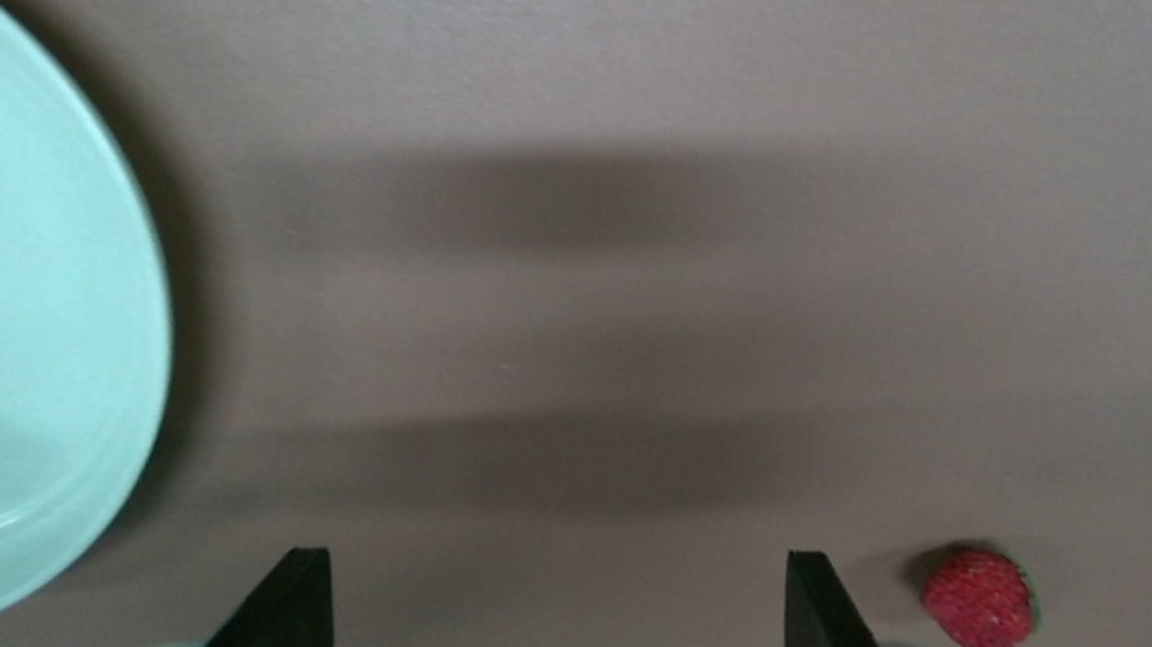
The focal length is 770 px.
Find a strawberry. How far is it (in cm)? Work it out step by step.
Location: (981, 600)
Endpoints: (948, 634), (1017, 565)
Size in the image = √((1017 - 948)² + (634 - 565)²) = 98 px
Actual size ≈ 3.1 cm
Distance from the camera = focal length × actual size / size in the image = 770 × 3.1 / 98 = 24.4 cm
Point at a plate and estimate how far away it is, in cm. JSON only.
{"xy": [66, 267], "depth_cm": 20.7}
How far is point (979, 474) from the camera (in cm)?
25.3
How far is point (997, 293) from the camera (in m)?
0.237
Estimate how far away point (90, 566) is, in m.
0.238
